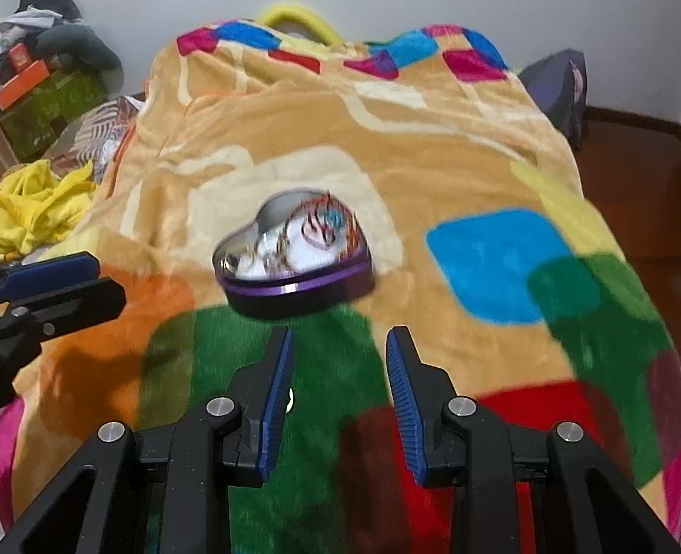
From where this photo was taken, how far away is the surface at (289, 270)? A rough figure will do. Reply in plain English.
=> The estimated depth of the surface at (289, 270) from the camera is 22 cm.
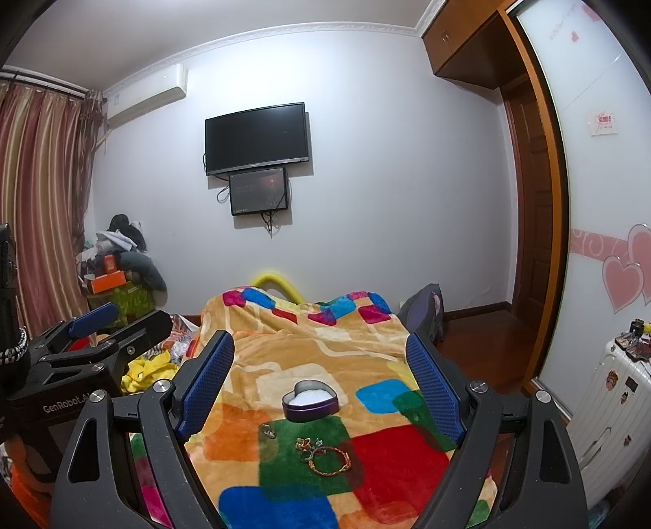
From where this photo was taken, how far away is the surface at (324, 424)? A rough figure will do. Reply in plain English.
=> The estimated depth of the surface at (324, 424) from the camera is 38 cm.
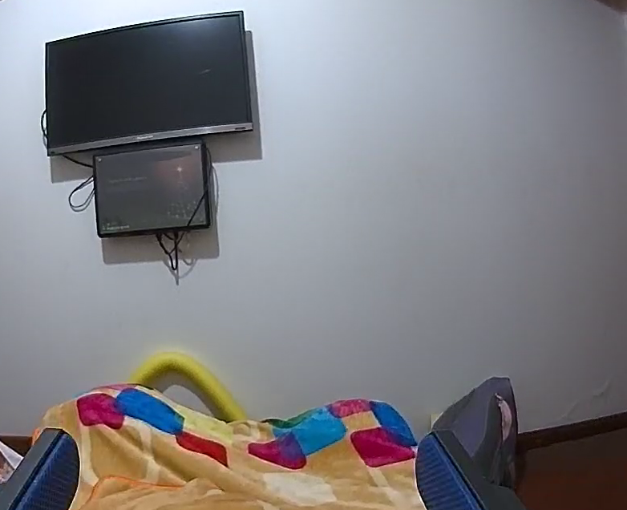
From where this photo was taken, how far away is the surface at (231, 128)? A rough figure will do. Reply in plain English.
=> The estimated depth of the surface at (231, 128) from the camera is 160 cm.
